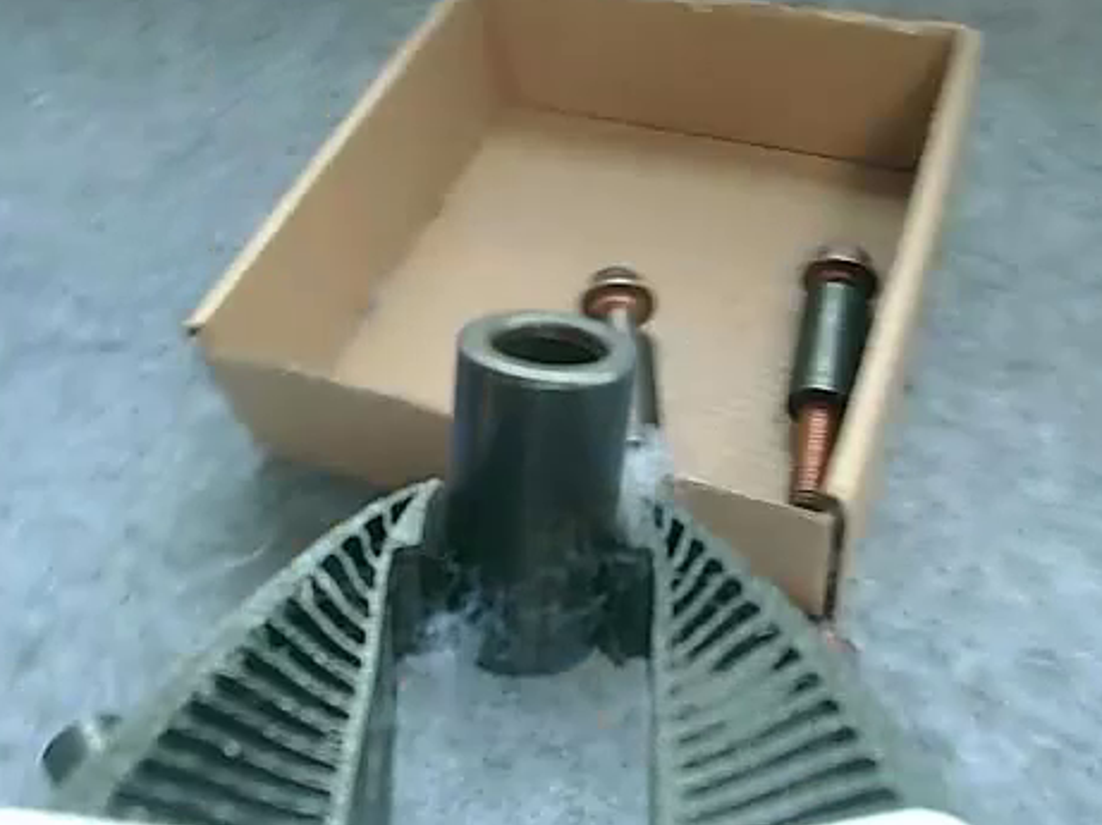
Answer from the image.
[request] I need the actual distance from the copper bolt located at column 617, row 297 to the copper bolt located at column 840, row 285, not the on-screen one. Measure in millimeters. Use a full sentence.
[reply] The copper bolt located at column 617, row 297 and the copper bolt located at column 840, row 285 are 56mm apart.
